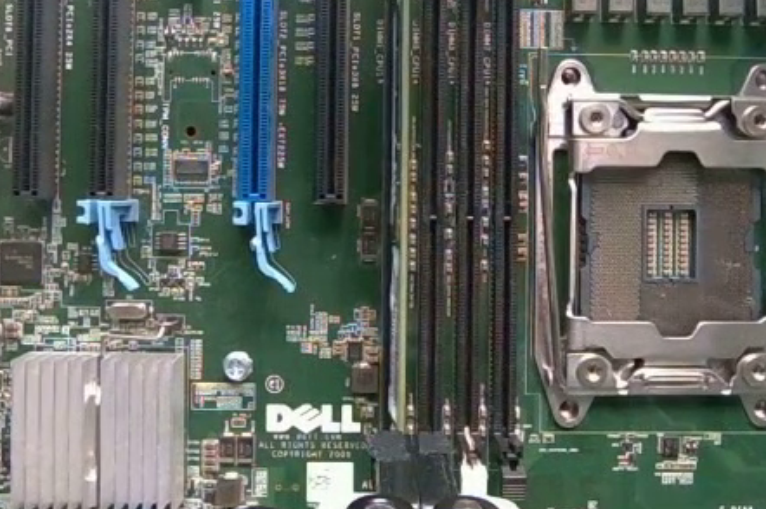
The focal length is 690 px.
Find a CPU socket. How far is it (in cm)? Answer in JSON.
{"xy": [673, 293], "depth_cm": 19.2}
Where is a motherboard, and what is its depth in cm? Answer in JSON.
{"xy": [305, 123], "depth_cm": 19.4}
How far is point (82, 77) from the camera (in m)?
0.19
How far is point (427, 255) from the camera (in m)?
0.19
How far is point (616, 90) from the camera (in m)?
0.20
